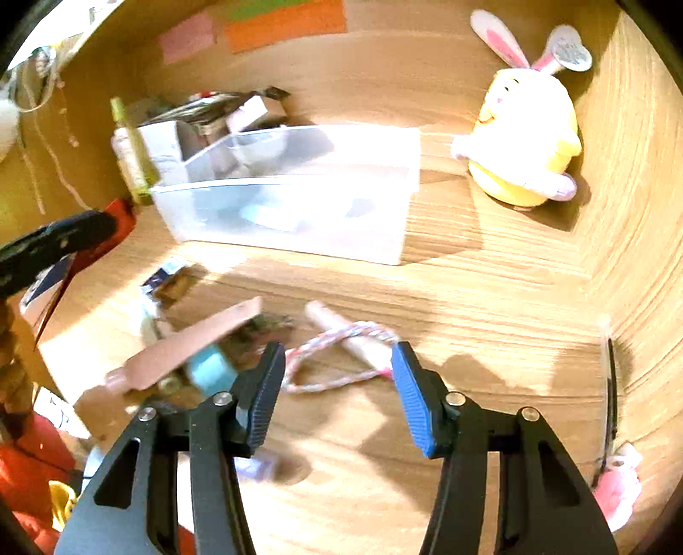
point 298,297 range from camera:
8 inches
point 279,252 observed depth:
9 inches
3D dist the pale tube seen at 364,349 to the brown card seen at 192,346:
4 inches
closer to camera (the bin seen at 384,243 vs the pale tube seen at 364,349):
the pale tube
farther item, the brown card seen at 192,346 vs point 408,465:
the brown card seen at 192,346
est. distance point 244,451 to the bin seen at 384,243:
7 inches
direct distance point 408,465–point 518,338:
5 inches
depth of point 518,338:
6 inches
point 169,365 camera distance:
5 inches
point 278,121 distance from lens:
15 inches
